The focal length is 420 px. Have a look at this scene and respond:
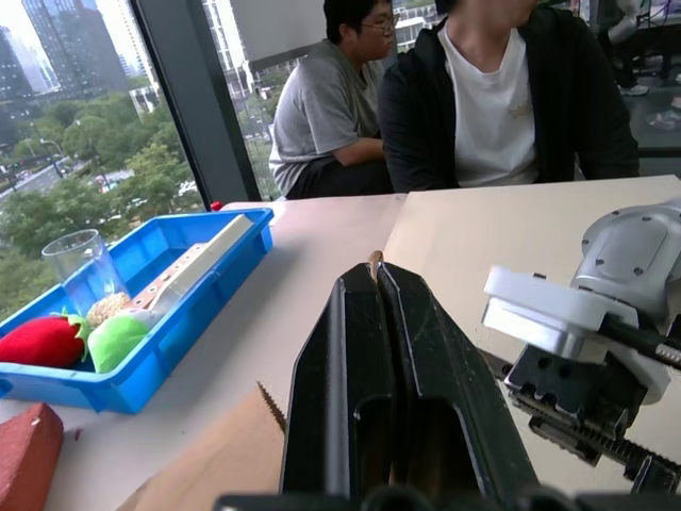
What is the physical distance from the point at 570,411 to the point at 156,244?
2.157 feet

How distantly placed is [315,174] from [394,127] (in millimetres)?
457

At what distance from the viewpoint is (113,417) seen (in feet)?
1.328

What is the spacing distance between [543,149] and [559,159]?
4.0cm

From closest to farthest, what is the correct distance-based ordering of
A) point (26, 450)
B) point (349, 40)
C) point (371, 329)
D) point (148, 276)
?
point (371, 329)
point (26, 450)
point (148, 276)
point (349, 40)

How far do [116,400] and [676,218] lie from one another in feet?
1.462

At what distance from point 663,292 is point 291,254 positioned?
488mm

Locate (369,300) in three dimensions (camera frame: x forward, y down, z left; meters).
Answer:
(0.075, 0.007, -0.006)

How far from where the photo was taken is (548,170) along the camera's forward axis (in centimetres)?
88.8

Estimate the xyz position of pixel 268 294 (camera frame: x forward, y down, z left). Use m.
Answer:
(0.543, 0.045, 0.090)

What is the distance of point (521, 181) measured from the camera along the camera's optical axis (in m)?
0.908

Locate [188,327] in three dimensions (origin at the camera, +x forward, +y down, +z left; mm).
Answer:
(469, 75, 166)

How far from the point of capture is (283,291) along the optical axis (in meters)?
0.544

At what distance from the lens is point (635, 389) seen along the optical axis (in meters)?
0.194

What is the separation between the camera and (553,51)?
808 mm

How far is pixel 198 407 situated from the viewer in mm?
399

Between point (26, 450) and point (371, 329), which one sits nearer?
point (371, 329)

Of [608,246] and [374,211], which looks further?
[374,211]

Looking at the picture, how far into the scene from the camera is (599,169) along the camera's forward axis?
85.5 cm

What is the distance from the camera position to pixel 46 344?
445 millimetres

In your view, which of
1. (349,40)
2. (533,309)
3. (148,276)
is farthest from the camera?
(349,40)

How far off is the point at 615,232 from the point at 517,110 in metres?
0.728
